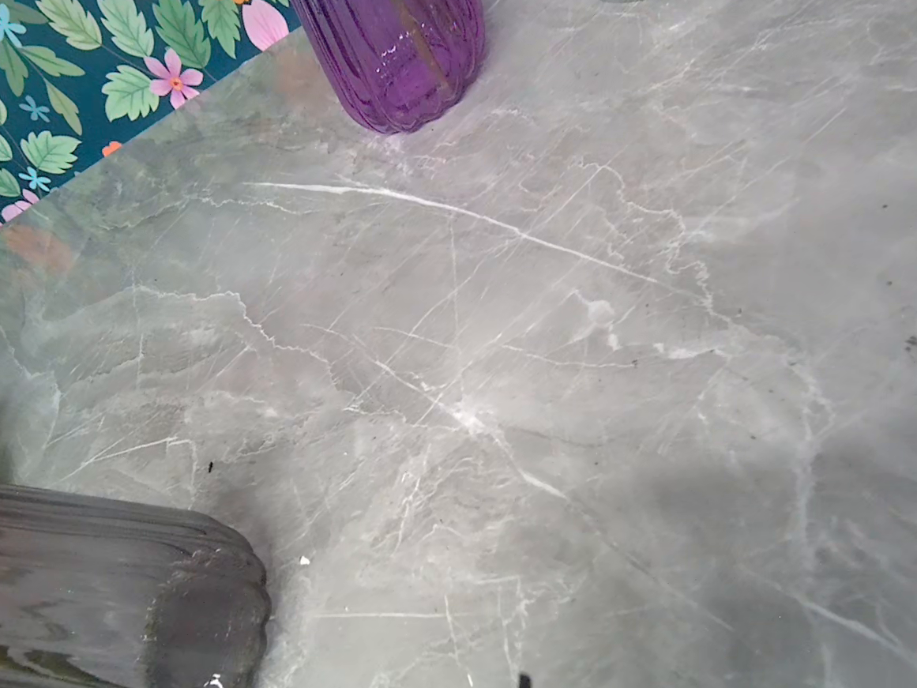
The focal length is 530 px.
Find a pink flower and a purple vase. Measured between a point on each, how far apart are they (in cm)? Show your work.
Pink flower: pixel (171, 84), depth ≈ 58.0 cm
Purple vase: pixel (392, 18), depth ≈ 31.0 cm
Offset across the image ≈ 28.8 cm
Depth offset = 58.0 - 31.0 = 27.0 cm
Straight-line distance = sqrt(offset across the image^2 + depth offset^2) = sqrt(28.8^2 + 27.0^2) = 39.5 cm
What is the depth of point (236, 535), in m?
0.264
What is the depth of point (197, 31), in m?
0.537
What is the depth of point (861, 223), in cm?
20.1
